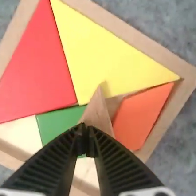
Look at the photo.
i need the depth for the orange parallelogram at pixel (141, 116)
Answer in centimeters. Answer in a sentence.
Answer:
In camera coordinates, the orange parallelogram at pixel (141, 116) has a depth of 13.1cm.
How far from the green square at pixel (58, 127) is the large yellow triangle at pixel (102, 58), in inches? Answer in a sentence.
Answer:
The estimated distance from the green square at pixel (58, 127) to the large yellow triangle at pixel (102, 58) is 2.1in.
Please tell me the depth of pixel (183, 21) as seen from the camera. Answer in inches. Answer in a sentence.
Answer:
The camera is separated from pixel (183, 21) by 5.1in.
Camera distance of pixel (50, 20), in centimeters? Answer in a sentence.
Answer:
Pixel (50, 20) appears at a camera distance of 11.9cm.
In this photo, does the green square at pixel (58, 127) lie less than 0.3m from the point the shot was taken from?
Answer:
yes
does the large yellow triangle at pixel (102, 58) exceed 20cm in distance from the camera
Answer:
no
